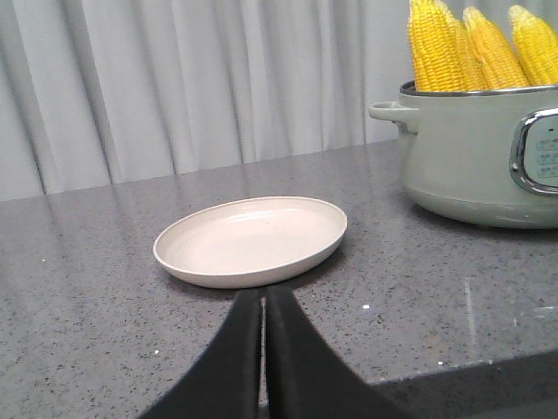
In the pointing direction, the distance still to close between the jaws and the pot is 11.5 in.
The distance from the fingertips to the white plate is 14.8 in.
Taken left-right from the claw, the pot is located 8.0 in to the right.
